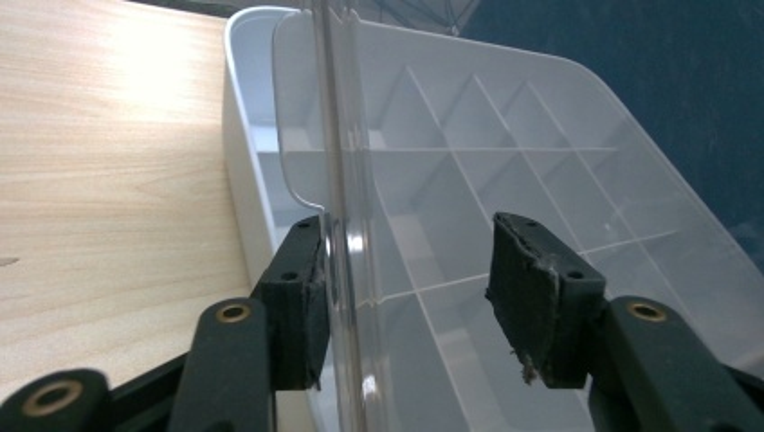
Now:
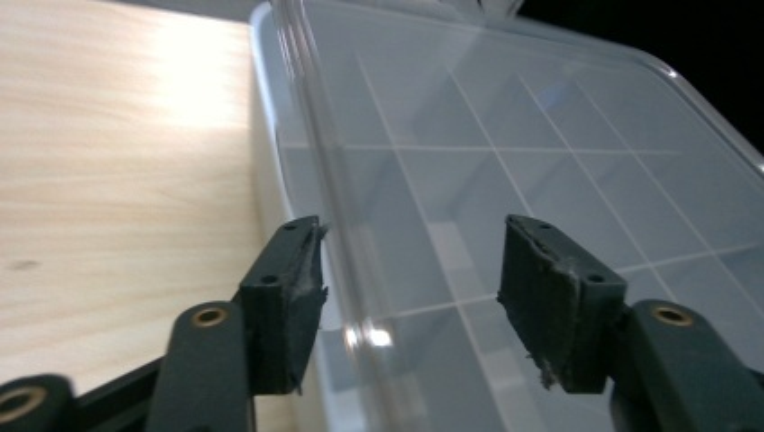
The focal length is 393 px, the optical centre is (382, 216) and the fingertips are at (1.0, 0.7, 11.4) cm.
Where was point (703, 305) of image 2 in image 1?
[628, 285]
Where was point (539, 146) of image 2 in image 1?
[492, 146]
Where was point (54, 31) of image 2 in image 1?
[16, 23]
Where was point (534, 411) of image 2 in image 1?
[483, 380]
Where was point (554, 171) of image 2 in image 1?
[504, 169]
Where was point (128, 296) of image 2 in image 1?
[111, 288]
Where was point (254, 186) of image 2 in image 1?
[228, 181]
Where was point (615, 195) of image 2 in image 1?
[558, 188]
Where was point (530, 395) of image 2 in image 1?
[483, 371]
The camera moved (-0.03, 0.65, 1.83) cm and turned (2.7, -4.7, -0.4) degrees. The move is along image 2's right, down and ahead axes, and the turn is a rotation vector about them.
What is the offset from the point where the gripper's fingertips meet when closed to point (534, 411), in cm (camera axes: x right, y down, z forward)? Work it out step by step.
Match in image 1: (483, 380)
Lens distortion: small
Corrected for the turn = (483, 380) rotated by (-2.7, 4.7, 0.4) degrees = (520, 408)
Shift in x = 520 - 534 = -14 px
Pixels from centre = 520 - 382 = 138 px
Depth = (focal length * move right - pixels from centre * move ahead) / shift = (393 * (-0.03) - 138 * 1.83) / (-14) = (-11.79 - 252.54) / (-14) = -264.33 / (-14) = 18.9 cm
Right of the camera ~ 7.4 cm
Down from the camera ~ 9.5 cm
Offset = (right, down, depth) - fingertips = (7.4, 9.5, 18.9) - (1.0, 0.7, 11.4) = (6.4, 8.8, 7.5) cm
Between the fingers? no
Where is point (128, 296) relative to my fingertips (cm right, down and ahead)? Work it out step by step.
Match in image 1: (111, 288)
Lens distortion: small
Corrected for the turn = (111, 288) rotated by (-2.7, 4.7, 0.4) degrees = (153, 301)
Shift in x = 153 - 128 = 25 px
Pixels from centre = 153 - 382 = -229 px
Depth = (focal length * move right - pixels from centre * move ahead) / shift = (393 * (-0.03) - (-229) * 1.83) / 25 = (-11.79 - (-419.07)) / 25 = 407.28 / 25 = 16.3 cm
Right of the camera = (x - centre x) * depth / focal length = (128 - 382) * 16.3 / 393 = -10.5 cm
Down from the camera = (y - centre y) * depth / focal length = (296 - 216) * 16.3 / 393 = 3.3 cm
Offset = (right, down, depth) - fingertips = (-10.5, 3.3, 16.3) - (1.0, 0.7, 11.4) = (-11.5, 2.6, 4.9) cm
Between the fingers? no
